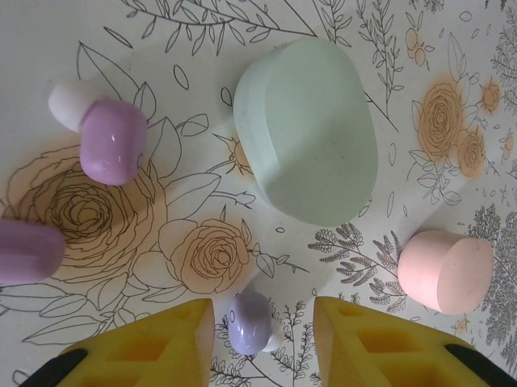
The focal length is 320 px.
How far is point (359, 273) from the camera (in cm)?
15.1
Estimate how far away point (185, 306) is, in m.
0.084
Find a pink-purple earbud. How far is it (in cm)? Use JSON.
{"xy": [111, 141], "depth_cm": 7.4}
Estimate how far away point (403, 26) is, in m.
0.144
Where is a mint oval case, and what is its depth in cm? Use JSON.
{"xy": [311, 154], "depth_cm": 9.1}
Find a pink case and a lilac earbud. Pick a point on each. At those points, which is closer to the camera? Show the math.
Pink case: pixel (446, 270), depth ~ 14.7 cm
Lilac earbud: pixel (249, 323), depth ~ 11.0 cm
Depths: 11.0 < 14.7
Answer: lilac earbud
